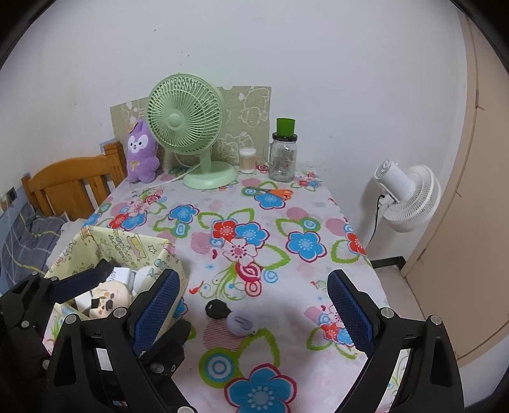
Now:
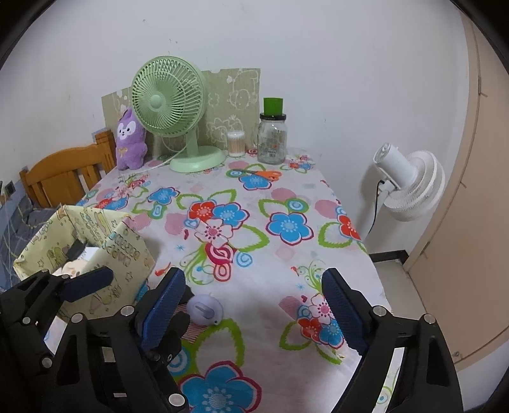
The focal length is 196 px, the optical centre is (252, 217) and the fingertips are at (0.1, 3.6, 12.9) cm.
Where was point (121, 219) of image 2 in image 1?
[161, 245]
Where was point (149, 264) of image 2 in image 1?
[184, 284]
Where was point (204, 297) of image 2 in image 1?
[240, 311]
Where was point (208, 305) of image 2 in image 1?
[246, 318]
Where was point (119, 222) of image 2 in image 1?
[160, 248]
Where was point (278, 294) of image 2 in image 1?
[302, 305]
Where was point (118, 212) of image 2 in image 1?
[151, 236]
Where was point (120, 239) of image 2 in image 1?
[164, 265]
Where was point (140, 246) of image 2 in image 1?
[178, 268]
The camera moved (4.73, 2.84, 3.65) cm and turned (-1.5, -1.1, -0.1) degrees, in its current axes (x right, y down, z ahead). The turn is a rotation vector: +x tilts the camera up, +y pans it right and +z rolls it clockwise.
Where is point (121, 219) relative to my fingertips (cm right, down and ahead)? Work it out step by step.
Match in image 1: (161, 245)
Lens distortion: too large to triangulate
Estimated depth ≈ 20.8 cm
Right of the camera ≈ -16.7 cm
Down from the camera ≈ 0.2 cm
Offset = (right, down, depth) - fingertips = (-16.7, 0.2, 20.8) - (0.1, 3.6, 12.9) = (-16.8, -3.4, 7.9) cm
Is that point where the fingertips would close? no
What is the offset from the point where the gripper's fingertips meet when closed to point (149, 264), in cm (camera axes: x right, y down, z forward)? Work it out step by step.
Match in image 1: (184, 284)
Lens distortion: too large to triangulate
Estimated depth ≈ 24.7 cm
Right of the camera ≈ -14.8 cm
Down from the camera ≈ 6.8 cm
Offset = (right, down, depth) - fingertips = (-14.8, 6.8, 24.7) - (0.1, 3.6, 12.9) = (-14.9, 3.2, 11.8) cm
Is that point where the fingertips would close? no
